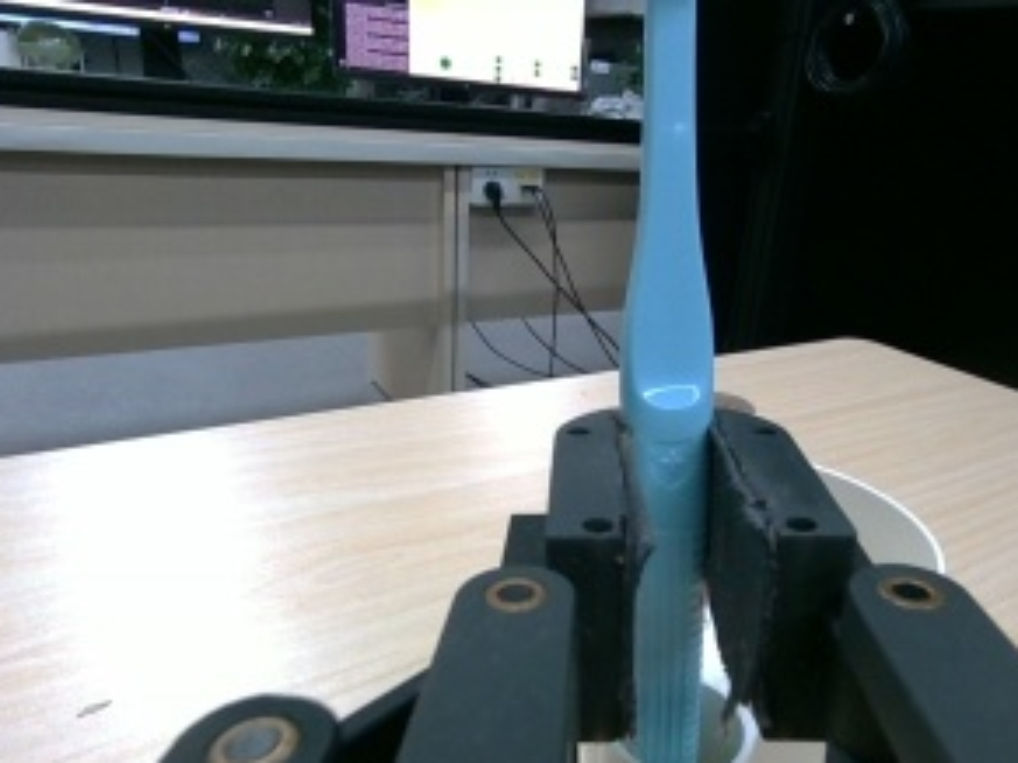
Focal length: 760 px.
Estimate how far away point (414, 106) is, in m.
1.025
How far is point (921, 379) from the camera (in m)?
0.595
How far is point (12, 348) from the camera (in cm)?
127.6
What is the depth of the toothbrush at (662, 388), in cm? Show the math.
Real size ≈ 1.0 cm
Edges: (620, 388), (711, 388)
Apparent size = 711 − 620 = 91 px
Distance from the camera = focal length × real size / apparent size = 760 × 1.0 / 91 = 8.4 cm
